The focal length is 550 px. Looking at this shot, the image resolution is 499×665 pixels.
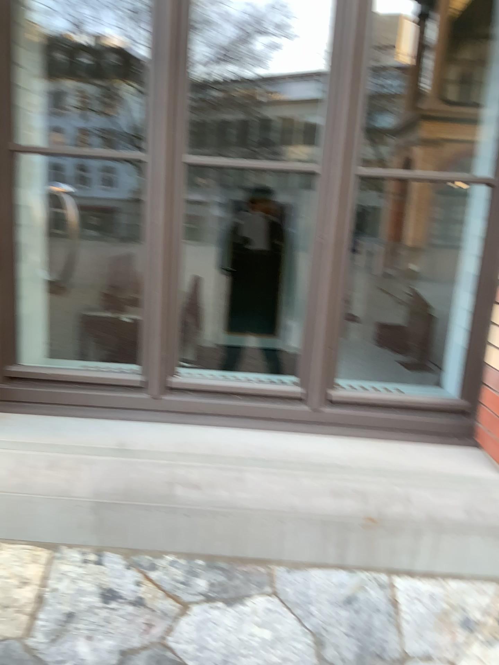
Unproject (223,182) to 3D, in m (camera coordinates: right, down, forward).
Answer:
(-0.08, -0.49, 1.86)

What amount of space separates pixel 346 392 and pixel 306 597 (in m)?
0.68

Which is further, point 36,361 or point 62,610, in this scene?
point 36,361

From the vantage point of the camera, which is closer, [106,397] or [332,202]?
[332,202]

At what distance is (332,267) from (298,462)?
65 centimetres

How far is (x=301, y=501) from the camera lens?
1684 mm

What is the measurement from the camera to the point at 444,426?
1.99 meters

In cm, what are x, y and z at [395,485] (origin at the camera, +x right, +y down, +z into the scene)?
(46, 50, 173)

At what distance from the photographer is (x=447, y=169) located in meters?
4.06

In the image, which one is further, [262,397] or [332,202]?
[262,397]

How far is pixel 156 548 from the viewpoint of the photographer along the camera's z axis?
1711 millimetres

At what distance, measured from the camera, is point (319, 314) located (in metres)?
1.87

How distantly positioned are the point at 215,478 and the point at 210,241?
2.58 ft

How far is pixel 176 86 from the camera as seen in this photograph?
177 cm

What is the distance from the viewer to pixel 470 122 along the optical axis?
4.08m

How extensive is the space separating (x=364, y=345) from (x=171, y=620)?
2.64 metres

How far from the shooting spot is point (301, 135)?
5.91 ft

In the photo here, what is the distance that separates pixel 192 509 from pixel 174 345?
1.85 ft

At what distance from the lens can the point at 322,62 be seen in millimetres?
1731

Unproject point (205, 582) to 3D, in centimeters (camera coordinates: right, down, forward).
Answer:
(-14, 81, 174)

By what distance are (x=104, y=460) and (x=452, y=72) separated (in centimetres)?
365
